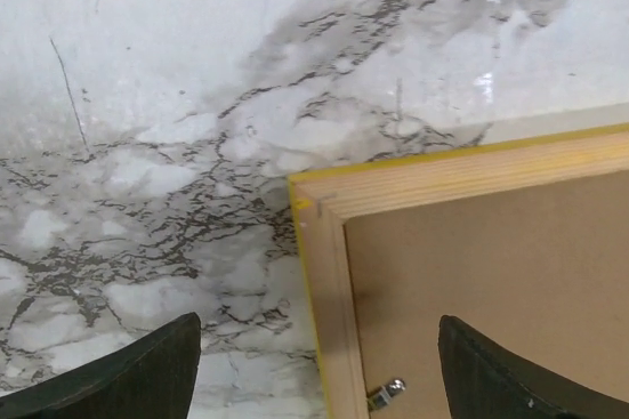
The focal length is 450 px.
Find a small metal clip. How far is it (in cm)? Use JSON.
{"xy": [377, 400], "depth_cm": 18.9}
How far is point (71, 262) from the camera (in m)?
0.158
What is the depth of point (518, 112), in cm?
17.2
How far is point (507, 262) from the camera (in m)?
0.181
